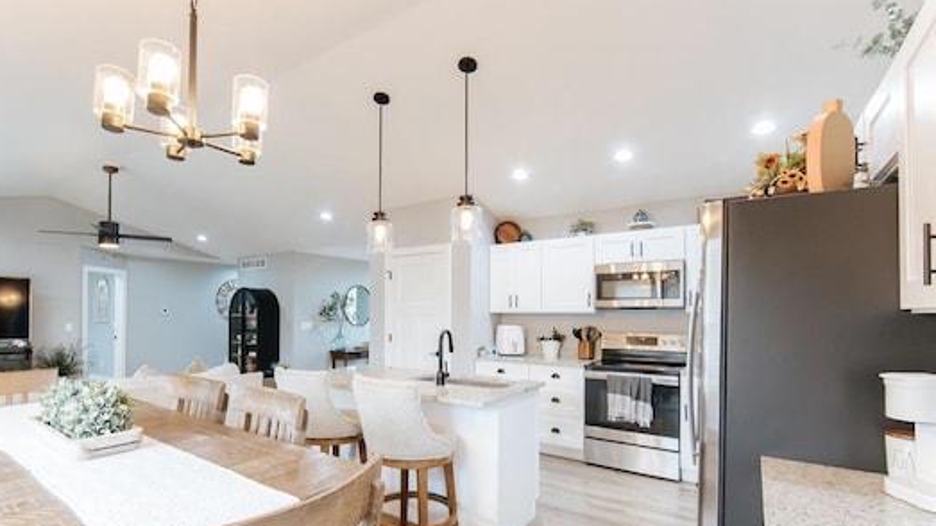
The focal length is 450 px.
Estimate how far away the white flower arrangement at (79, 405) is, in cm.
156.6
